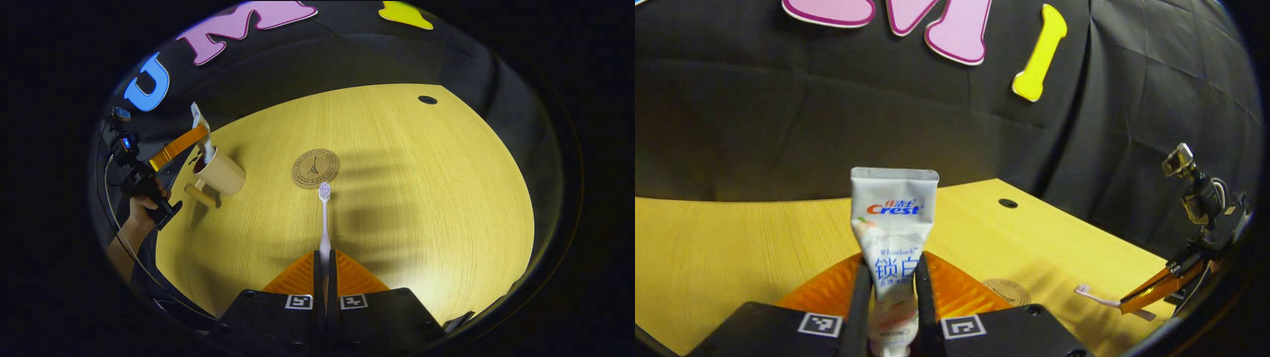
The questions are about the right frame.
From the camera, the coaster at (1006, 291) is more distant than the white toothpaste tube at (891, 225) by 173 millimeters.
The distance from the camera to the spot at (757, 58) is 167 millimeters.
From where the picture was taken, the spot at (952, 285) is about 108 millimeters away.
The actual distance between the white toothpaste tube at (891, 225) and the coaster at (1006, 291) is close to 250 millimeters.
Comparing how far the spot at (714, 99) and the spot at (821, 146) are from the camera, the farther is the spot at (821, 146).
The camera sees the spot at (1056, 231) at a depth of 488 millimeters.
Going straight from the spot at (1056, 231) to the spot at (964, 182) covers 257 millimeters.
